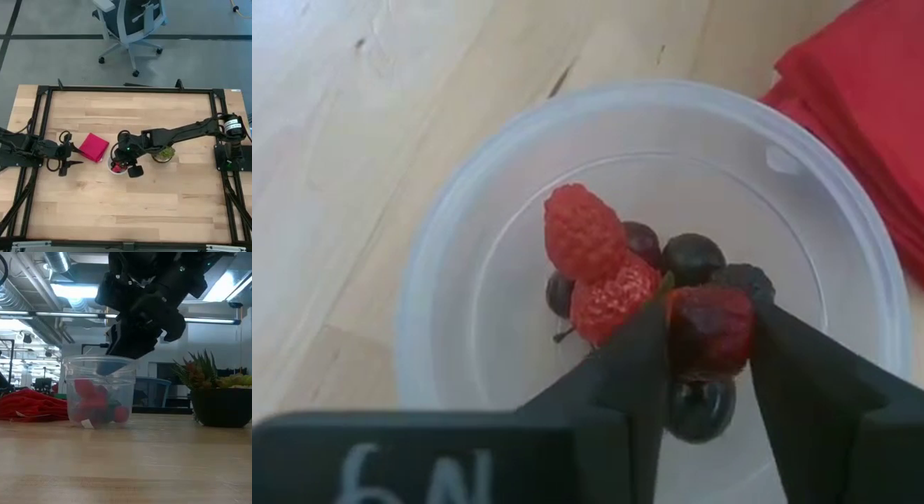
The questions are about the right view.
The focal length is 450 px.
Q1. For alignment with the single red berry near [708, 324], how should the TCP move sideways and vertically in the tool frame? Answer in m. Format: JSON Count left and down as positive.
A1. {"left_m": 0.000, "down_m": -0.008}

